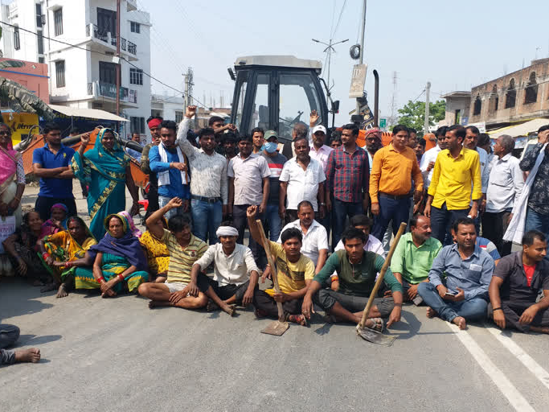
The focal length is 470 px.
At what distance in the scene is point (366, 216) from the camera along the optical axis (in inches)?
213

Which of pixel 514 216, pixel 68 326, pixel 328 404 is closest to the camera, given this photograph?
pixel 328 404

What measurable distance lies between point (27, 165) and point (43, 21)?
79.0 feet

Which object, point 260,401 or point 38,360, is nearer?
point 260,401

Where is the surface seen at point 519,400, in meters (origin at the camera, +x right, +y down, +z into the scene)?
(1.64, 1.30, 3.09)

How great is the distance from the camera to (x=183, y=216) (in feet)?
17.7

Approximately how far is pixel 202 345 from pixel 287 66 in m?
5.75

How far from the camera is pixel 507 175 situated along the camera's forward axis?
6253mm

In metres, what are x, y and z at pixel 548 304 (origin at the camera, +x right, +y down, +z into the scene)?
(2.62, 0.94, 4.40)

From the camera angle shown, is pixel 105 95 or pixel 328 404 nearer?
pixel 328 404

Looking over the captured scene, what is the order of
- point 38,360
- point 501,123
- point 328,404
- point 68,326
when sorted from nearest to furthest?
point 328,404
point 38,360
point 68,326
point 501,123

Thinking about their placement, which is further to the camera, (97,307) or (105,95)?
(105,95)

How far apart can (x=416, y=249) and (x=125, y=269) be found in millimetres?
3422

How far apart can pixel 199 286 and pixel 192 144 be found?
2.39 metres

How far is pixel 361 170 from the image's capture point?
6.17 meters

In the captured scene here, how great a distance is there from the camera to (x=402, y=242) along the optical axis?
547cm

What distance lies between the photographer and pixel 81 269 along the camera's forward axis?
554cm

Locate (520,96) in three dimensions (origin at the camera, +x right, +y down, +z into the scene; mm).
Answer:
(14894, -6595, 27934)

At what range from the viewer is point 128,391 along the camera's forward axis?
316 cm

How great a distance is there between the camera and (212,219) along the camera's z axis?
6.05 meters

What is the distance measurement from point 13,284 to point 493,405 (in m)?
5.54

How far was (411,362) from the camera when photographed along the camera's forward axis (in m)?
3.71

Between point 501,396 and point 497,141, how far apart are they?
4176 millimetres
